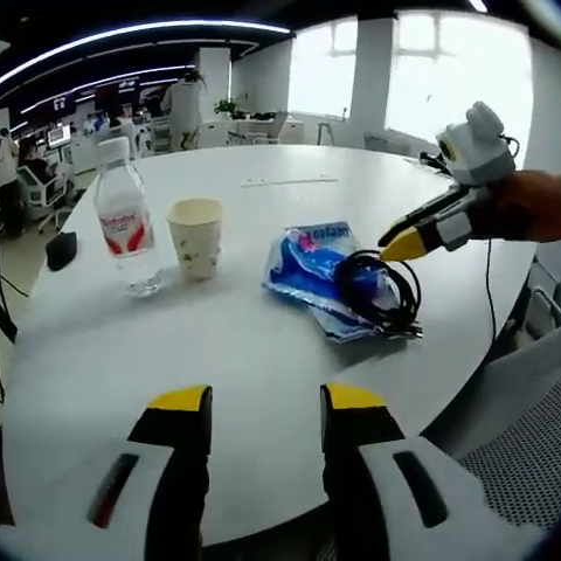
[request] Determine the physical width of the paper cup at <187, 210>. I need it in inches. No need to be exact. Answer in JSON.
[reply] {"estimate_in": 2}
